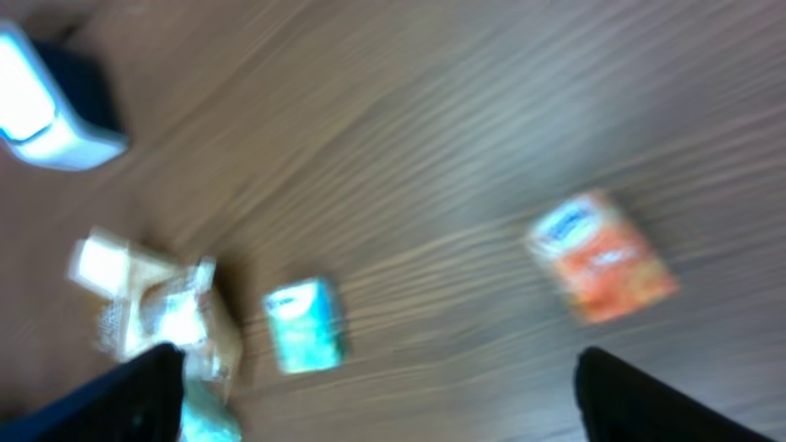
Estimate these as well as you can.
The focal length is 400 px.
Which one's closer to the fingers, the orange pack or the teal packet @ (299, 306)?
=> the orange pack
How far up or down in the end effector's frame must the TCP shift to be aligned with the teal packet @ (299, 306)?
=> down: 5.3 inches
